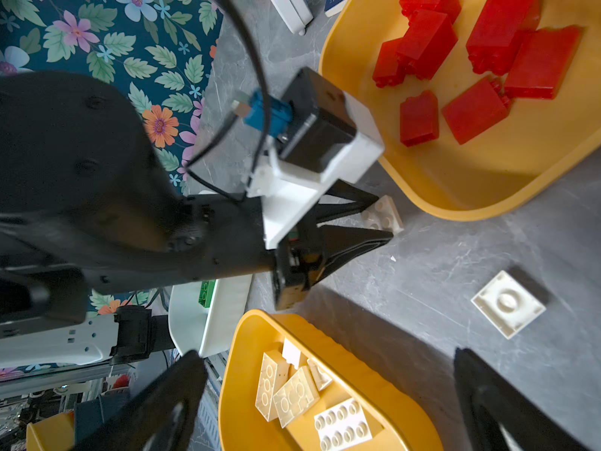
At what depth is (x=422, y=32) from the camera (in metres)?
0.22

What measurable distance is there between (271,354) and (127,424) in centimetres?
28.5

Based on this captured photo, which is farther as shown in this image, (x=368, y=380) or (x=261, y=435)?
(x=261, y=435)

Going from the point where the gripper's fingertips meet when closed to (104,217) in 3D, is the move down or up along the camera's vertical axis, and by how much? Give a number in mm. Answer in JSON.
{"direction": "up", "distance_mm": 50}

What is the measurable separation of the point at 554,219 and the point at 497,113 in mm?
85

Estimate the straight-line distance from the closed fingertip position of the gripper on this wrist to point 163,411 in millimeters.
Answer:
50

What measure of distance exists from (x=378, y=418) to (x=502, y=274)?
12.7cm

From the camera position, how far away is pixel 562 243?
0.503ft

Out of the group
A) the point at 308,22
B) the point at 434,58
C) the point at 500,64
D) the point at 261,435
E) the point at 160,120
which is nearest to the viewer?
the point at 500,64

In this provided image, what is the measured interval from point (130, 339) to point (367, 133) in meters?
0.55

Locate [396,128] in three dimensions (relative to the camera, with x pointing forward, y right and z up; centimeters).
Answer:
(25.6, 10.4, 9.7)

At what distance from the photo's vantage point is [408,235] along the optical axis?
9.27 inches

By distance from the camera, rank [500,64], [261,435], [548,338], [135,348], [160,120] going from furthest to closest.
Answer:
[160,120] → [135,348] → [261,435] → [500,64] → [548,338]

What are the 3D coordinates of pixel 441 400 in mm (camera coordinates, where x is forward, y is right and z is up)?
(198, 116, -133)

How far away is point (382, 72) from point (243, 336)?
0.33m

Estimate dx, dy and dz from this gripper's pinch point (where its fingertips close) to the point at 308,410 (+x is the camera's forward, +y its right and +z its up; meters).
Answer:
(0.202, 0.003, -0.152)

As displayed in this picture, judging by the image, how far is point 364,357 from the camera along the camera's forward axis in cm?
25.4

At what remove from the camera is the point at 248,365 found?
0.33 metres

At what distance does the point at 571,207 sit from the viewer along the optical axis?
0.499ft

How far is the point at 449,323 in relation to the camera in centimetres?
20.0

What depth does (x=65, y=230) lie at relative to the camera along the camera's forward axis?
9.4 cm

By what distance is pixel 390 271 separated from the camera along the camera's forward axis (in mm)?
245

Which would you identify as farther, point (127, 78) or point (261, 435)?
point (127, 78)

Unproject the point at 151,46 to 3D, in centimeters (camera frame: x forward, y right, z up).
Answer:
(69.8, -38.9, 44.6)

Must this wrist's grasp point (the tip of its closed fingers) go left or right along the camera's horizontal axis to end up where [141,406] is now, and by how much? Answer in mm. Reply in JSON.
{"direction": "left", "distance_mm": 49}

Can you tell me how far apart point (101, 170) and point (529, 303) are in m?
0.24

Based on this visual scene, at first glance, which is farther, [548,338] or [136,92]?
[136,92]
